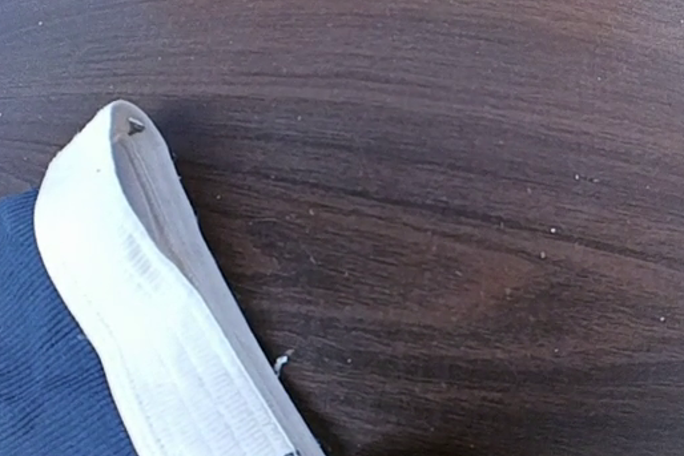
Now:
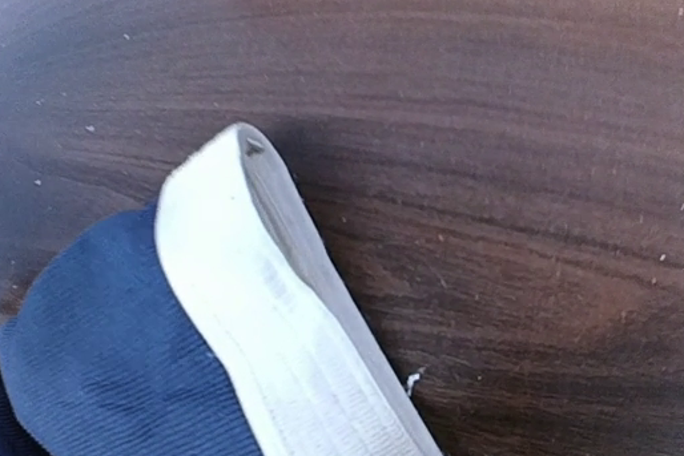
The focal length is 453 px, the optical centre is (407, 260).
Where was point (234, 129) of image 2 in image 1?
[111, 106]
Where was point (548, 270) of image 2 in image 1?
[424, 244]
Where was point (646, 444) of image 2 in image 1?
[539, 434]
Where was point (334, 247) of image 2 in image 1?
[207, 225]
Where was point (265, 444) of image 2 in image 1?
[132, 429]
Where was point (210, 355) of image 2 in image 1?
[82, 338]
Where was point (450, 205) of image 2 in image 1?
[323, 179]
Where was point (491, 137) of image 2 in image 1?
[370, 109]
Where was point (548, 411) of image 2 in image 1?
[425, 397]
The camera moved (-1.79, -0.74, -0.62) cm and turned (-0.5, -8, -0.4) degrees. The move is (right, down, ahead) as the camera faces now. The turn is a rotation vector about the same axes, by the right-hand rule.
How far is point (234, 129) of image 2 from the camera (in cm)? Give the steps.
Same point in image 1: (111, 106)
Lens distortion: too large to triangulate
Depth by eye ≈ 11.8 cm
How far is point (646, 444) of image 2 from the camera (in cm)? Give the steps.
Same point in image 1: (539, 434)
Lens distortion: too large to triangulate
Depth by eye ≈ 9.9 cm
